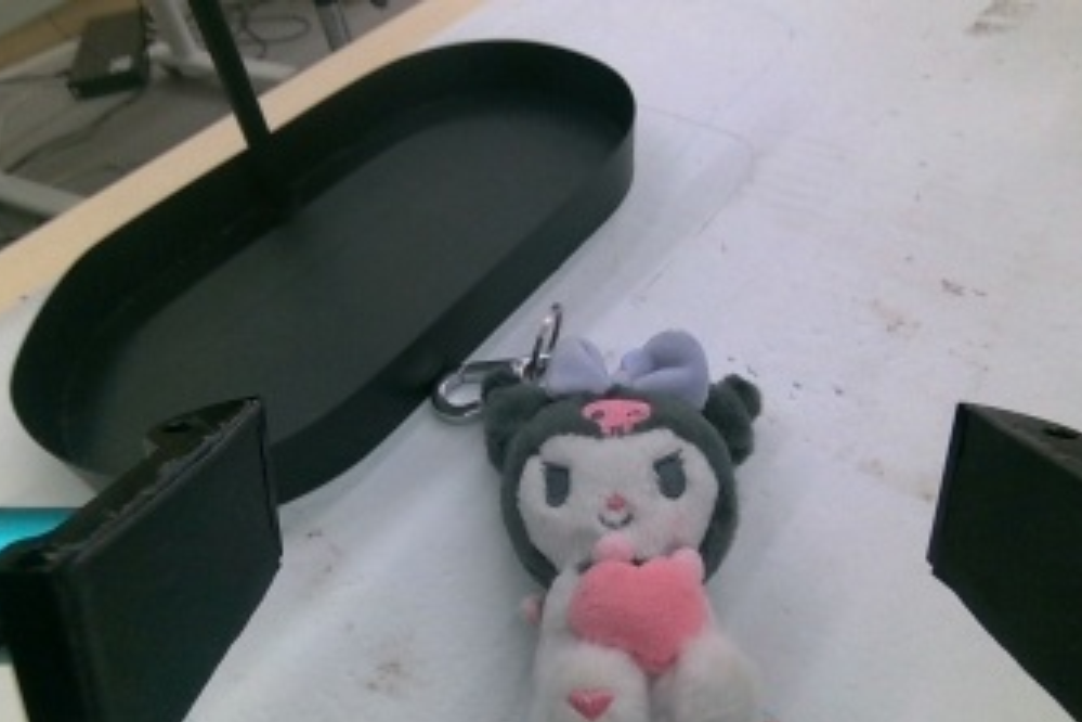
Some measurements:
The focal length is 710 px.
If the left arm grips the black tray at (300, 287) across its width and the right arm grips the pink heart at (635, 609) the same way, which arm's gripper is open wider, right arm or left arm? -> left arm
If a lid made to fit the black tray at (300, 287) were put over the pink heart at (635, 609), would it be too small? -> no
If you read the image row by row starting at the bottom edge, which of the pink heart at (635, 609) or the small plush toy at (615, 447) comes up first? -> the pink heart
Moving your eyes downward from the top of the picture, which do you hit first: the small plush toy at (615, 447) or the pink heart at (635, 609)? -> the small plush toy
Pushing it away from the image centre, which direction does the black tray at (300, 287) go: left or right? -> left
